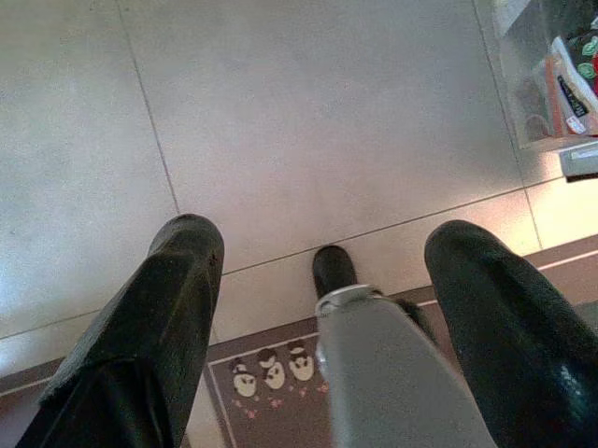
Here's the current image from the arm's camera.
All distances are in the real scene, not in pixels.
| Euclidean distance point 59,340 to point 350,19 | 73.2 cm |
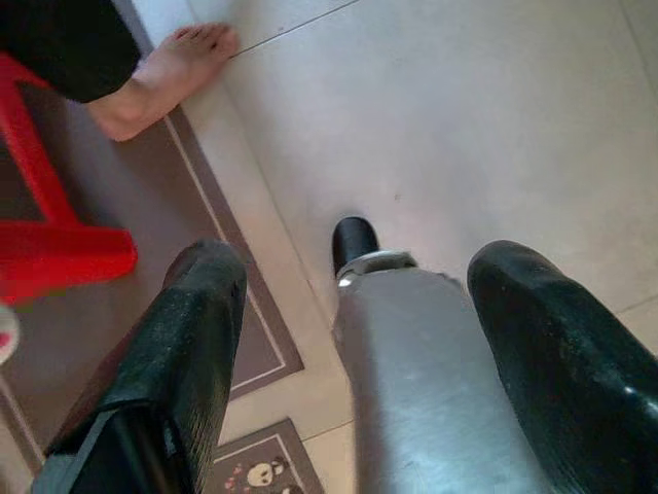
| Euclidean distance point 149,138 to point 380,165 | 34.1 cm |
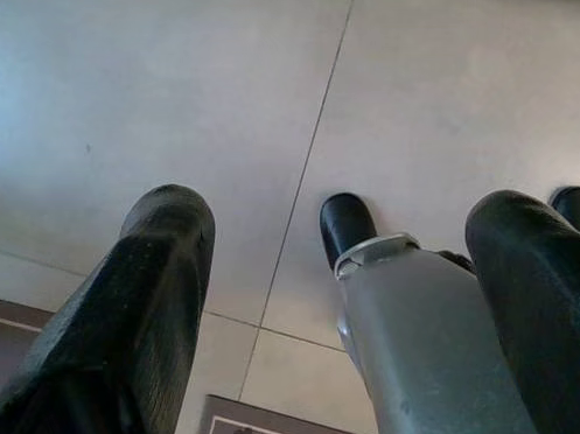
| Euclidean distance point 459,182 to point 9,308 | 62.5 cm |
